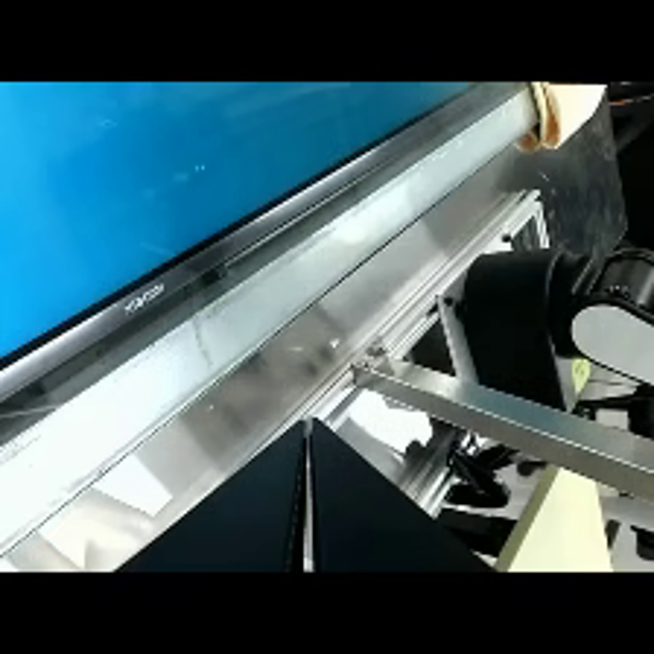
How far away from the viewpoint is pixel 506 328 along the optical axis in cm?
56.7

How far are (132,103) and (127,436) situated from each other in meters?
0.178

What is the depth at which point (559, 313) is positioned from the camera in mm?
546

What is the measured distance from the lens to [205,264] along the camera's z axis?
0.418 m

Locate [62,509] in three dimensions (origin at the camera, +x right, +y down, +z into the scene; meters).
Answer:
(-0.113, 0.080, 0.326)

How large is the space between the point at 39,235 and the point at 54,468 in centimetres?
11.2

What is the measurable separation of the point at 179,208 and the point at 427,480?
0.304 meters

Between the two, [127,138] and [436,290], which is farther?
[436,290]

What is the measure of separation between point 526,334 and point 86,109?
1.212 ft

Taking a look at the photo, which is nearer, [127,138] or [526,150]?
[127,138]

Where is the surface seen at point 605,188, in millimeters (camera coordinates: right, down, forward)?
(413, -206, 961)

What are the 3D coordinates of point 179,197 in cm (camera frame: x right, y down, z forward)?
(-7.2, -8.2, 40.5)

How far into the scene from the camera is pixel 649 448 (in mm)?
342

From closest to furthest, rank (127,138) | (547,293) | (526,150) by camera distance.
(127,138) < (547,293) < (526,150)

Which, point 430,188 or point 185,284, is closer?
point 185,284

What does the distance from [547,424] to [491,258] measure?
25.5cm

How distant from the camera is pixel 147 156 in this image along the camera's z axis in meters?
0.387

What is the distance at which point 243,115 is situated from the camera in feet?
1.453

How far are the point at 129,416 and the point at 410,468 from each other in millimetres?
271

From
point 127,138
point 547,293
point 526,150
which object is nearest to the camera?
point 127,138

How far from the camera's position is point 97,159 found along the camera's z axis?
0.363m

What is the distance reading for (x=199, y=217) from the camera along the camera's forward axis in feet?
1.366

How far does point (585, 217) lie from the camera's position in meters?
0.898
